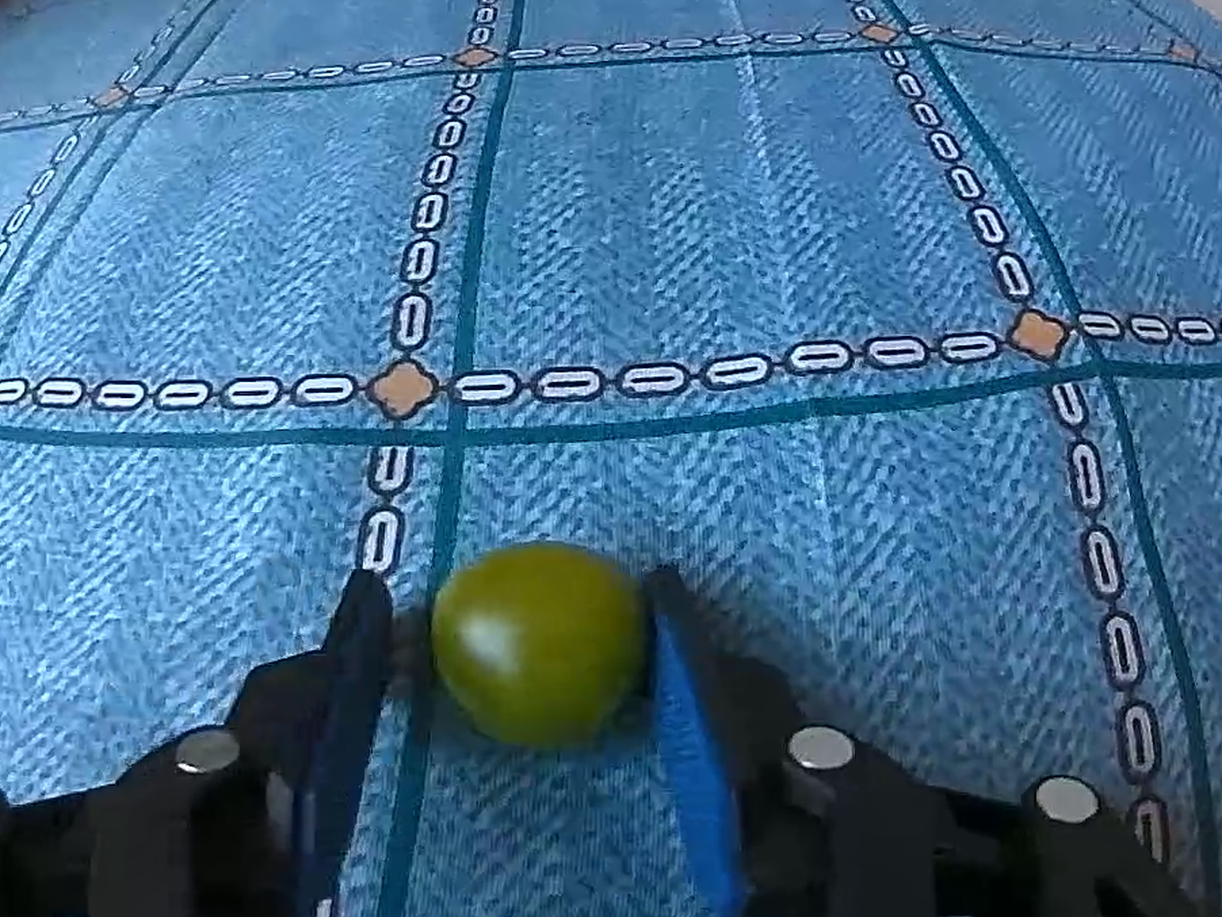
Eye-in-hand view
How should the blue checked cloth near [916, 283] be displaced, using the camera's left/right, up/down and forward/back directions, so that it sits where the green fruit near [539, 637] is? (Unit: inches)
Answer:
left: 3.1, then down: 2.1, then back: 2.0
At a 0.68 inches opening, is the green fruit near [539, 637] too wide for the gripper fingers?
Answer:
Yes
